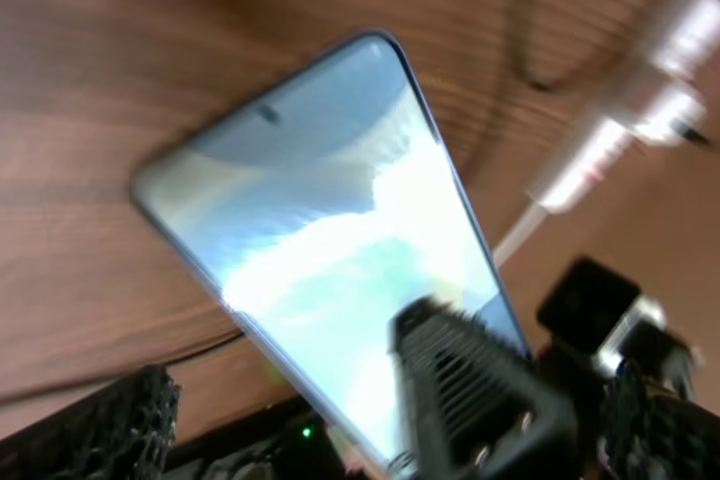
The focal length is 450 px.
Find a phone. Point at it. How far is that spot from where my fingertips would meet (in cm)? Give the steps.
Where the fingertips would meet: at (392, 390), depth ≈ 9.5 cm
Phone: at (307, 206), depth ≈ 12.1 cm
Ahead = object depth - fingertip depth = 12.1 - 9.5 = 2.6 cm
Right of the fingertips ≈ -2.3 cm
Down from the fingertips ≈ -4.0 cm
Straight-line distance = sqrt(ahead^2 + right^2 + down^2) = sqrt(2.6^2 + (-2.3)^2 + (-4.0)^2) = 5.3 cm
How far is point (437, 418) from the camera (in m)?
0.162
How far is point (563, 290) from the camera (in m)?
0.217
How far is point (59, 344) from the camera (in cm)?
22.1
